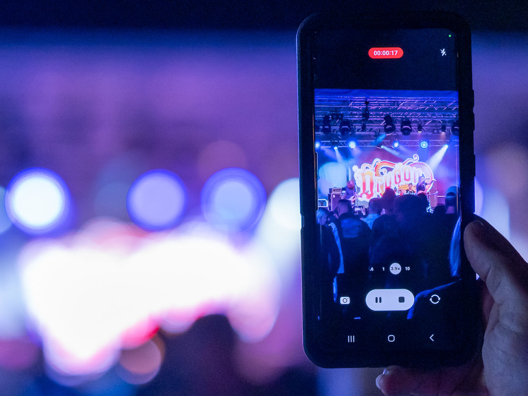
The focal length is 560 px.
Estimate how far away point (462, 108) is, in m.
0.264
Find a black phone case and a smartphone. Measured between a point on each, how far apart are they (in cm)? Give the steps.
Black phone case: at (311, 190), depth: about 26.4 cm
Smartphone: at (386, 190), depth: about 26.6 cm
Offset across the image: about 3.6 cm
Depth offset = 26.6 - 26.4 = 0.2 cm
Total distance = sqrt(offset across the image^2 + depth offset^2) = sqrt(3.6^2 + 0.2^2) = 3.6 cm
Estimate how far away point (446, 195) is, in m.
0.264
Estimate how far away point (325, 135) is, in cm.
26.7
